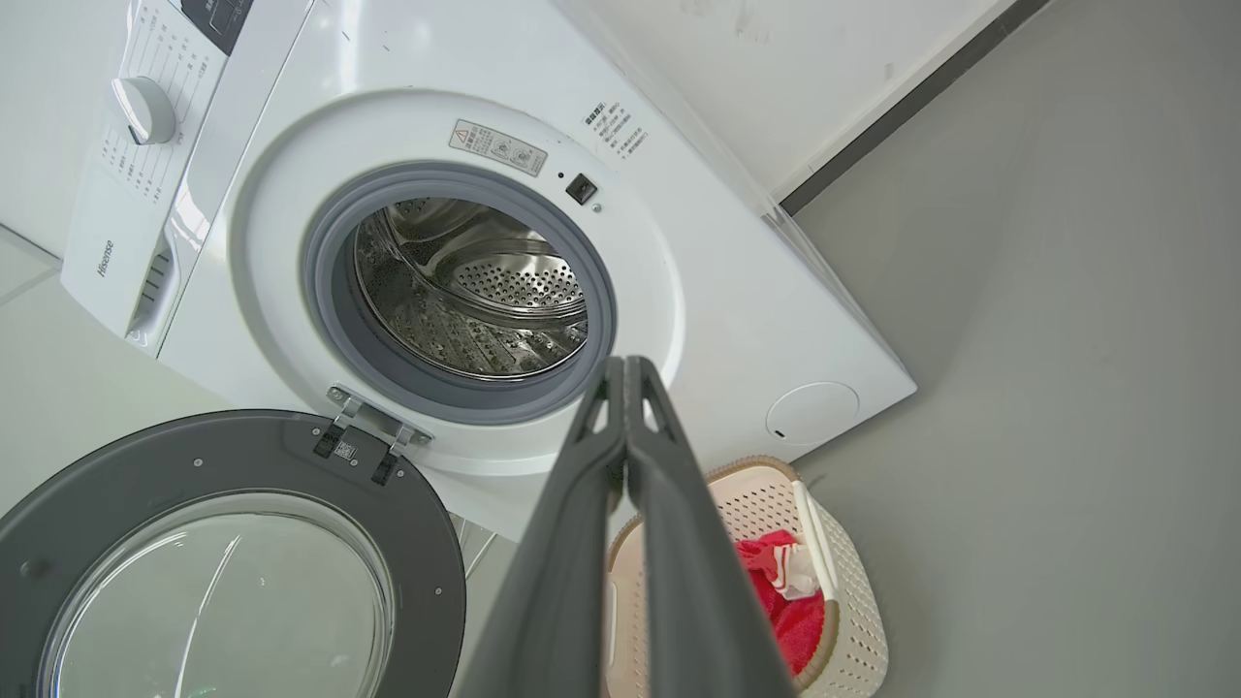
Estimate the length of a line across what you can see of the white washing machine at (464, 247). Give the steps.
Physical size: about 81.4 cm
Edges: (127, 44), (804, 452)
Size in pixels = sqrt((804 - 127)^2 + (452 - 44)^2) = 790 px
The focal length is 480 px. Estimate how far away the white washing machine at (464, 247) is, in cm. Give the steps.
Distance = focal length * physical size / size in pixels = 480 * 81.4 / 790 = 49.5 cm
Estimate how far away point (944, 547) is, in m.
0.491
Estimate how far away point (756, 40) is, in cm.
85.9
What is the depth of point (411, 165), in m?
0.438
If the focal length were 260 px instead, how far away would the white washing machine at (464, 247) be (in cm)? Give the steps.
Distance = focal length * physical size / size in pixels = 260 * 81.4 / 790 = 26.8 cm
